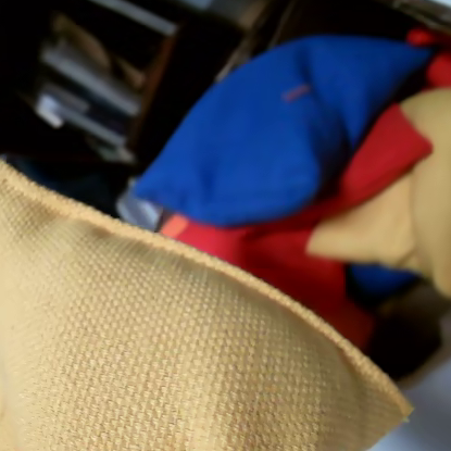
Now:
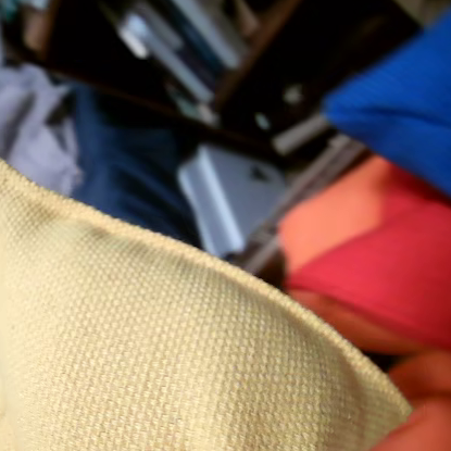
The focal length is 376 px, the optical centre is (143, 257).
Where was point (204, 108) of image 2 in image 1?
[122, 150]
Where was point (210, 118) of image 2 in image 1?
[128, 157]
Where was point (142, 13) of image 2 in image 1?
[51, 92]
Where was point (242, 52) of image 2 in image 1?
[138, 101]
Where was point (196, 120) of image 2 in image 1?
[117, 161]
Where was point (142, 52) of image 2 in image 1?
[58, 122]
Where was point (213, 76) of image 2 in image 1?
[121, 124]
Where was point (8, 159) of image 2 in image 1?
out of view
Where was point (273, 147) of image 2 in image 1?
hidden
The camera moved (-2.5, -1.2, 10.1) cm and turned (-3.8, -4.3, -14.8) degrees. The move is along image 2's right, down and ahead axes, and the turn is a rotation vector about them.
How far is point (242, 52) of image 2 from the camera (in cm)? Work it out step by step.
Match in image 1: (138, 101)
Lens distortion: small
Corrected for the turn = (138, 101) rotated by (3.8, 4.3, 14.8) degrees = (211, 78)
Parallax in x = 211 − 242 = -31 px
Pixels from centre = 211 − 143 = 68 px
Depth = (focal length × move right − pixels from centre × move ahead) ÷ parallax = (376 × (-2.5) − 68 × 10.1) ÷ (-31) = (-940 − 686.8) ÷ (-31) = -1626.8 ÷ (-31) = 52.5 cm
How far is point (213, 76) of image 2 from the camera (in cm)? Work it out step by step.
Match in image 1: (121, 124)
Lens distortion: small
Corrected for the turn = (121, 124) rotated by (3.8, 4.3, 14.8) degrees = (188, 98)
Parallax in x = 188 − 213 = -25 px
Pixels from centre = 188 − 143 = 45 px
Depth = (focal length × move right − pixels from centre × move ahead) ÷ parallax = (376 × (-2.5) − 45 × 10.1) ÷ (-25) = (-940 − 454.5) ÷ (-25) = -1394.5 ÷ (-25) = 55.8 cm
